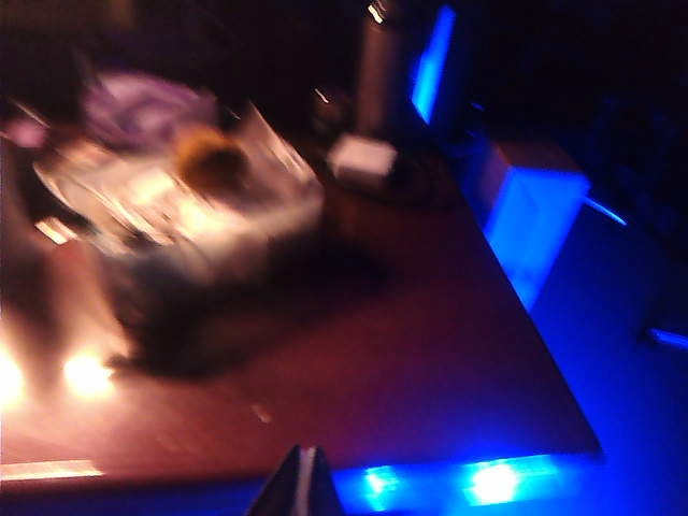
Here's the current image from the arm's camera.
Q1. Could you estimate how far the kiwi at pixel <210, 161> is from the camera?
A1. 0.473 metres

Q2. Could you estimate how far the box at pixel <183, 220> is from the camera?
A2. 0.471 metres

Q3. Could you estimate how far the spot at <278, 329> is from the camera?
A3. 0.457 metres

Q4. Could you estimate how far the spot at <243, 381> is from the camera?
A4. 0.408 metres

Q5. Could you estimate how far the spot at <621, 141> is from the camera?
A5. 1.868 metres

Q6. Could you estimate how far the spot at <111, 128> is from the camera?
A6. 0.624 metres

